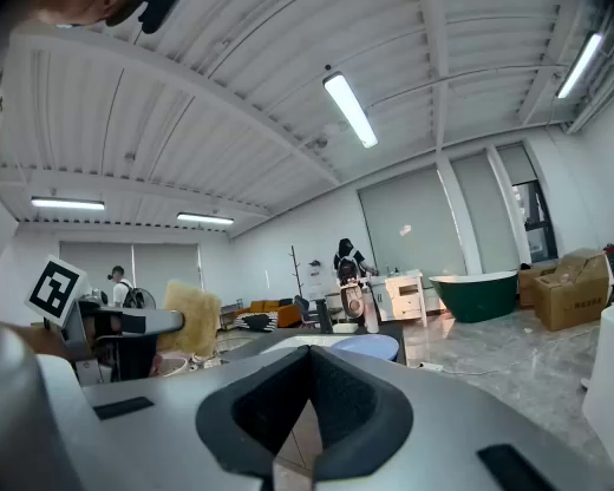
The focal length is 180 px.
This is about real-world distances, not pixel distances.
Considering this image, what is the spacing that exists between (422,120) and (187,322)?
3.34 metres

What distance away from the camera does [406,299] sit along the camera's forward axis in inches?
93.11

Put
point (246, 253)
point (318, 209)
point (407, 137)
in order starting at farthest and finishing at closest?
point (246, 253) → point (318, 209) → point (407, 137)

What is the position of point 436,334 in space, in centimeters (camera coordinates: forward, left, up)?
(183.0, -167.6, -112.7)

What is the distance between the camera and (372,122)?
2.17m

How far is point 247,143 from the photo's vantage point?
2.19 m

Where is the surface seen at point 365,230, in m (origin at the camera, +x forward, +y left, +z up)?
(3.399, -1.140, 0.298)

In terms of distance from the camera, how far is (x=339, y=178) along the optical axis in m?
3.45

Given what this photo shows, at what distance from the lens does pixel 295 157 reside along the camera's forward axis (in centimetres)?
272.7

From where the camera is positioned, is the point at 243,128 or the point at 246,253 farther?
the point at 246,253

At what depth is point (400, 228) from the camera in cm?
306.9

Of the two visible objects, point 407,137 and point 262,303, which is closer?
point 407,137

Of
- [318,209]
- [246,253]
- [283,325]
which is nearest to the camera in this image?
[283,325]

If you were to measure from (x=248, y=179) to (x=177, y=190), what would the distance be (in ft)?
4.08

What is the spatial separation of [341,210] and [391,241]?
1.19 meters

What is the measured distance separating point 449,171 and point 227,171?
3.74 meters

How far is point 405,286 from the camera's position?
246.8 cm

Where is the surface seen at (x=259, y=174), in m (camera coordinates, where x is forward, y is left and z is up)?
(2.969, 0.825, 1.243)

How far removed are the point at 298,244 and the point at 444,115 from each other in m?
3.60

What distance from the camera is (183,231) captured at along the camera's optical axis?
4.52 m

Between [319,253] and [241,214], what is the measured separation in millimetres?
2299

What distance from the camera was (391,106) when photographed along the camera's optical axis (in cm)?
189.2

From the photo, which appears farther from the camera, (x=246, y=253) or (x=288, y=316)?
(x=246, y=253)
